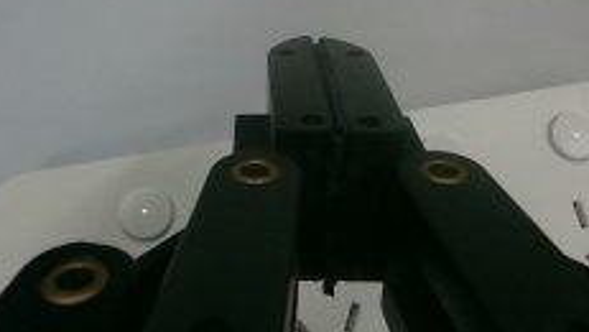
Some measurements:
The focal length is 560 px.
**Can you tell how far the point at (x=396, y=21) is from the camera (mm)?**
212 millimeters

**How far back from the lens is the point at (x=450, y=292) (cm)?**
6 centimeters

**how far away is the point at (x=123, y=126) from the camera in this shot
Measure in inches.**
8 inches

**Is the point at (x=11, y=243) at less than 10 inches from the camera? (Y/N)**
Y

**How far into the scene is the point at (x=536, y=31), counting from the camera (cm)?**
22 centimeters

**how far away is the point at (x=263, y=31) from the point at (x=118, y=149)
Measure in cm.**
7 centimeters

